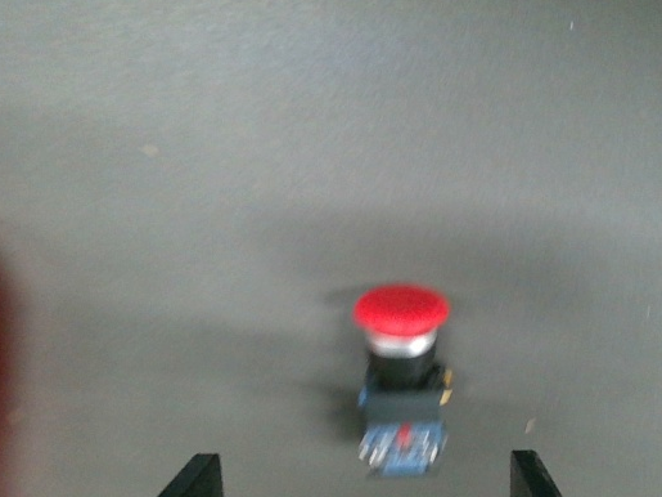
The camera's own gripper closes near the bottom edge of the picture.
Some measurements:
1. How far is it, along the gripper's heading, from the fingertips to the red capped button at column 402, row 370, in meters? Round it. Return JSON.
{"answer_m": 0.05}
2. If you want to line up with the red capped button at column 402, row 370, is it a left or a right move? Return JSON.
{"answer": "right"}
